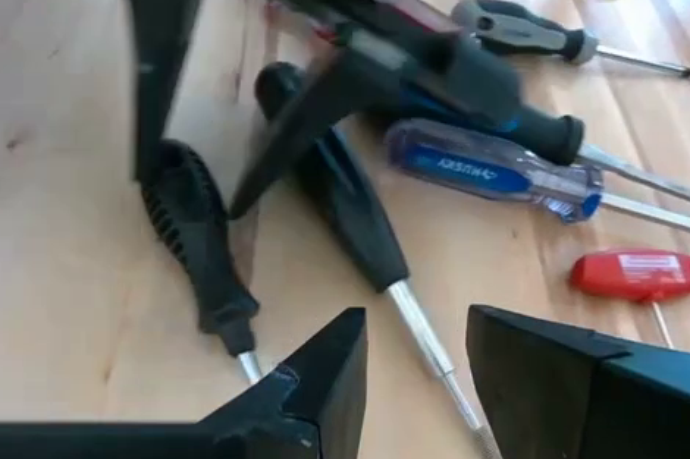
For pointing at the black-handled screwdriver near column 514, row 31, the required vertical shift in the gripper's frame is up.
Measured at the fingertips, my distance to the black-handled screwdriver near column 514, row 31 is 25.6 centimeters.
